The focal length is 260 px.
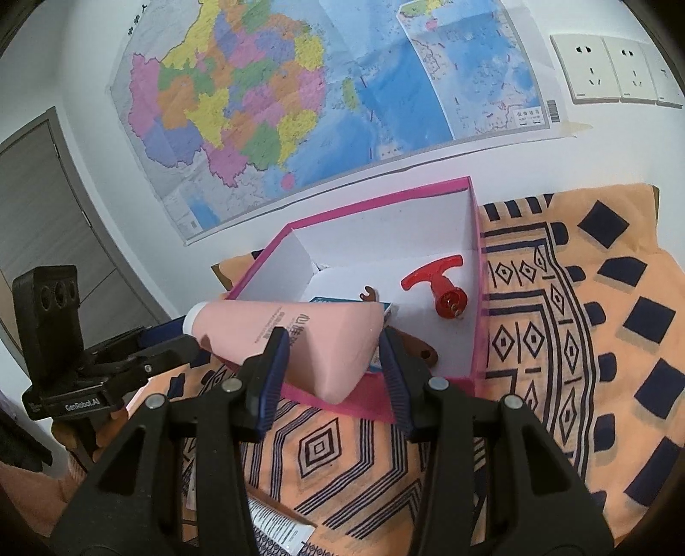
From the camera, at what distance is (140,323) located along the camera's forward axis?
115.2 cm

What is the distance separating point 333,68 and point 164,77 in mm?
411

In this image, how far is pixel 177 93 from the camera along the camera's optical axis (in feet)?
1.273

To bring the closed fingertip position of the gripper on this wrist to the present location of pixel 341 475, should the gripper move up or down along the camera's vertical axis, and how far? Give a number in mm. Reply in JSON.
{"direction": "down", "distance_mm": 144}

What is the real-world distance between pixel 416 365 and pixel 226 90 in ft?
1.579

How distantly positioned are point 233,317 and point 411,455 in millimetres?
178

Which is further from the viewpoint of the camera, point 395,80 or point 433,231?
point 433,231

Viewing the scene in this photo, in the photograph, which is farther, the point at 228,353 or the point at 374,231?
the point at 374,231

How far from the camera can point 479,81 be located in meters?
0.209

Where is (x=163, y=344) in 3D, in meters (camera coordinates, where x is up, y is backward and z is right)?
(-0.049, -0.141, -0.110)

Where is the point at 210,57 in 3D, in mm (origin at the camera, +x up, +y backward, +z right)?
(370, -312, -212)

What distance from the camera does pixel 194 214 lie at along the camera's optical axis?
625 millimetres

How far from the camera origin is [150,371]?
127 millimetres

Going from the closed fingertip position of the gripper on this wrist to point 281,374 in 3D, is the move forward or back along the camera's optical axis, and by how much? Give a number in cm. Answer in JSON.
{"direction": "back", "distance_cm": 3.4}

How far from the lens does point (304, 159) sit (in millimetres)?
388

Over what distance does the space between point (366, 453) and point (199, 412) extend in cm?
18.9

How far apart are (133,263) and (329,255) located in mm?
1298

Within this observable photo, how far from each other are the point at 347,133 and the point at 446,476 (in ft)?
1.222

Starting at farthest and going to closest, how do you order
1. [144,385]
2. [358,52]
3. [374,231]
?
[374,231] → [358,52] → [144,385]

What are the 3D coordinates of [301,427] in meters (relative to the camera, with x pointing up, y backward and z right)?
(-0.167, -0.240, -0.033)

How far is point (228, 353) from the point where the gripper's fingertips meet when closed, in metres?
0.075

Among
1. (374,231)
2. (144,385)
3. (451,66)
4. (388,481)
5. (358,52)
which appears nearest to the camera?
(144,385)

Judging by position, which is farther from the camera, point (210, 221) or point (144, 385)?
point (210, 221)

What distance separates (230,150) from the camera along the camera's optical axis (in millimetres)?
435

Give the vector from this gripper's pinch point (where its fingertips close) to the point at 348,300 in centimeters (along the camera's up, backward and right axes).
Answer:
(-0.8, -23.6, 2.1)

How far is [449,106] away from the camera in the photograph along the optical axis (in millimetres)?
249

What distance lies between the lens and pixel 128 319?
109.3 cm
